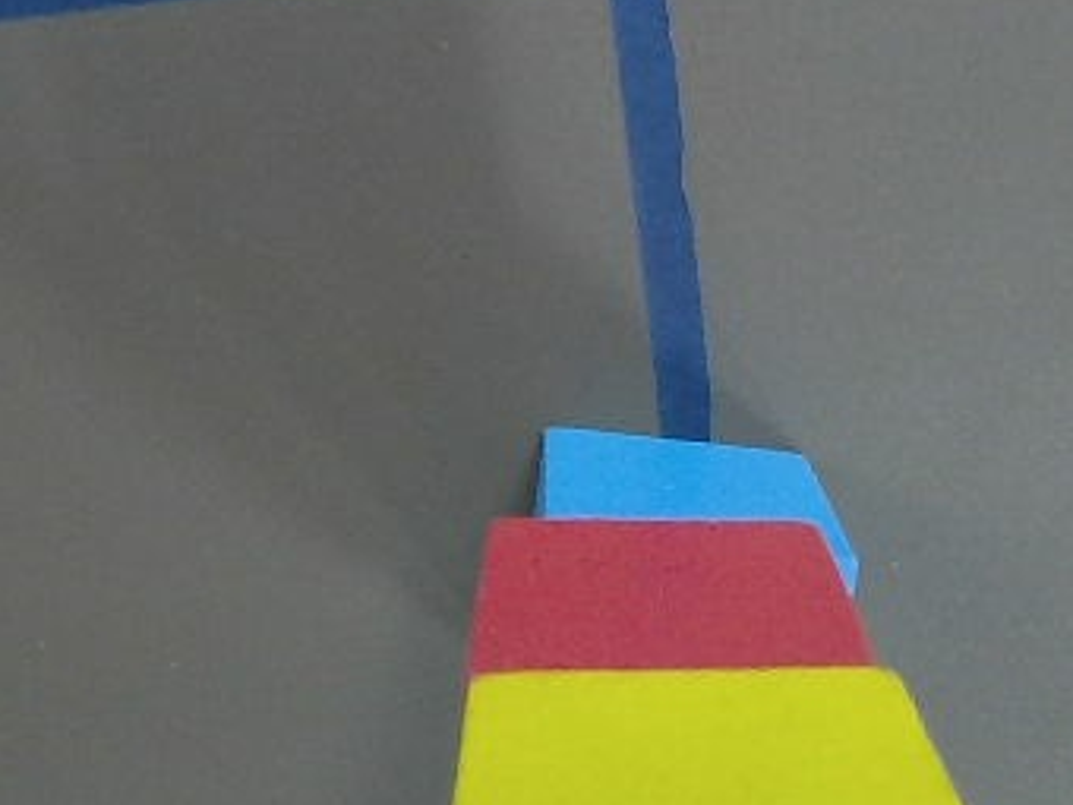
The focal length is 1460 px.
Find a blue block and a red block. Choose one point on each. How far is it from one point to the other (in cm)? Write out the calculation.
Blue block: at (594, 471), depth ≈ 24.8 cm
Red block: at (610, 591), depth ≈ 19.2 cm
Gap in the image plane ≈ 0.8 cm
Depth gap = 24.8 − 19.2 = 5.6 cm
Straight-line distance = √(gap in the image plane² + depth gap²) = √(0.8² + 5.6²) = 5.7 cm
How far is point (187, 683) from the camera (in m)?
0.274
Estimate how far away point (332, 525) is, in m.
0.269
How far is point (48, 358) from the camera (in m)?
0.260
